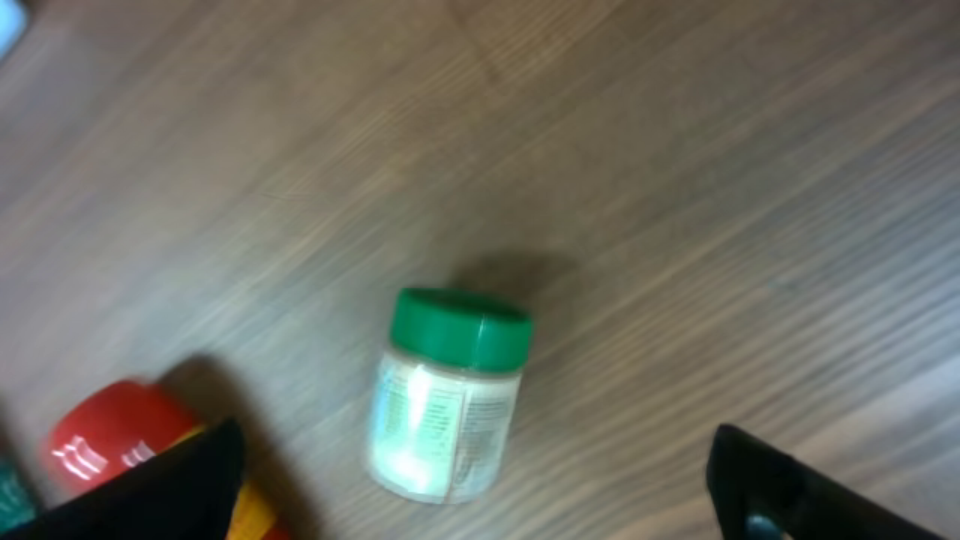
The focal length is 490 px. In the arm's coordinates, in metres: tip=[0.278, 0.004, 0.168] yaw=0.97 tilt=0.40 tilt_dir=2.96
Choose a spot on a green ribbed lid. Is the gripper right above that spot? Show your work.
Green ribbed lid: at (458, 327)
Where the gripper would land: (525, 329)
Offset right in the image ≈ -0.026 m
Offset up in the image ≈ 0.003 m
Image right, in the arm's axes = (cos(yaw), sin(yaw)) = (cos(0.97), sin(0.97)) = (0.565, 0.825)
Image up, in the arm's axes = (-sin(yaw), cos(yaw)) = (-0.825, 0.565)
Move = offset right × image right + offset up × image up = -0.026 × (0.565, 0.825) + 0.003 × (-0.825, 0.565) = (-0.017, -0.020) m
Goal = tip + move = (0.278, 0.004) + (-0.017, -0.020) = (0.261, -0.016) m
Distance to move = √((-0.017)² + (-0.020)²) = 0.026 m
Lined up (within 0.02 m)? 0.026 ≥ 0.02, so no
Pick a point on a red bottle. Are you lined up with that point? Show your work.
Red bottle: at (128, 422)
Where the gripper would land: (525, 329)
Offset right in the image ≈ -0.210 m
Offset up in the image ≈ -0.059 m
Image right, in the arm's axes = (cos(yaw), sin(yaw)) = (cos(0.97), sin(0.97)) = (0.565, 0.825)
Image up, in the arm's axes = (-sin(yaw), cos(yaw)) = (-0.825, 0.565)
Move = offset right × image right + offset up × image up = -0.210 × (0.565, 0.825) + (-0.059) × (-0.825, 0.565) = (-0.070, -0.207) m
Goal = tip + move = (0.278, 0.004) + (-0.070, -0.207) = (0.208, -0.203) m
Distance to move = √((-0.070)² + (-0.207)²) = 0.219 m
Lined up (within 0.02 m)? 0.219 ≥ 0.02, so no
